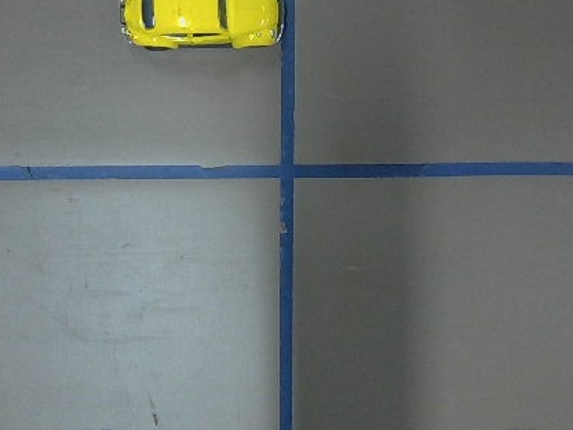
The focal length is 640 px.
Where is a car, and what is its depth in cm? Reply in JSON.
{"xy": [165, 13], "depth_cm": 43.0}
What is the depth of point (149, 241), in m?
0.480
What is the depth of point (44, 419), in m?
0.503
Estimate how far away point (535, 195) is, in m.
0.477
